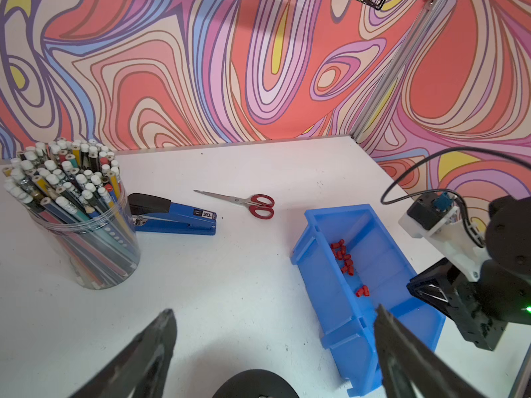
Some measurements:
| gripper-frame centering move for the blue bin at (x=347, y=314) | Right by 4.1 in, down by 7.5 in |
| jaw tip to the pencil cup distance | 10.3 in |
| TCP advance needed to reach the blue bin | 5.7 in |
